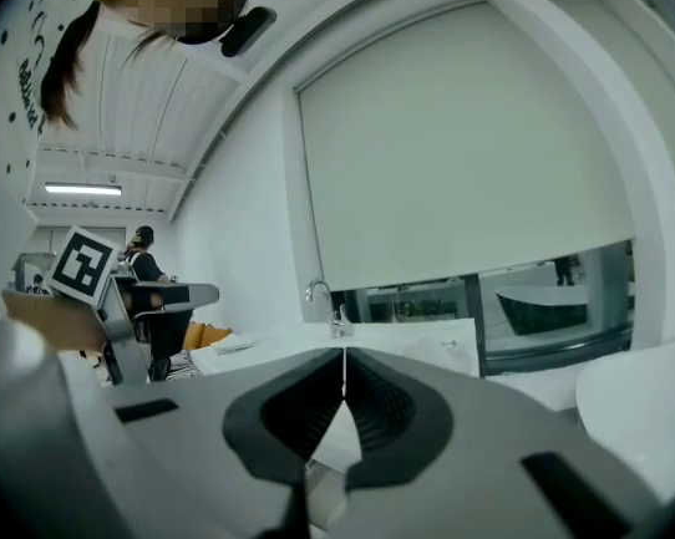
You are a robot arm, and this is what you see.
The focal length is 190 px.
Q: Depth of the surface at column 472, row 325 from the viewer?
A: 0.50 m
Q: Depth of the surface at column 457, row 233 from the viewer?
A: 0.67 m
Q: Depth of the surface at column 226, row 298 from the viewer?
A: 1.54 m
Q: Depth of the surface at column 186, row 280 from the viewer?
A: 2.49 m
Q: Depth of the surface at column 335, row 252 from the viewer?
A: 1.03 m
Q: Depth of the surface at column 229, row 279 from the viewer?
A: 1.45 m
